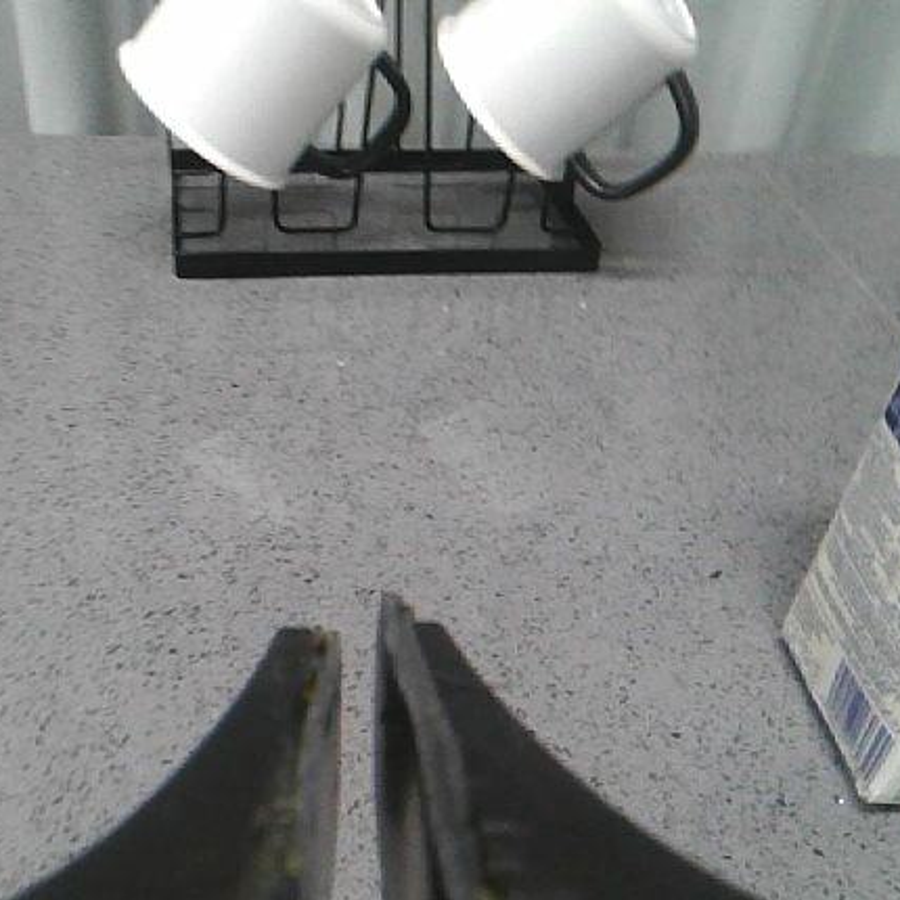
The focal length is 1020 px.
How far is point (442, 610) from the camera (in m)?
0.361
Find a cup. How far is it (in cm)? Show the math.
Pixel: (547, 72)
Endpoints: (463, 99), (693, 99)
Span in the image = 693 - 463 = 230 px
Physical span ≈ 10.6 cm
Distance = focal length * physical span / span in the image = 1020 * 10.6 / 230 = 47.0 cm
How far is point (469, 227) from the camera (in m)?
0.590
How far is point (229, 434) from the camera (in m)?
0.434
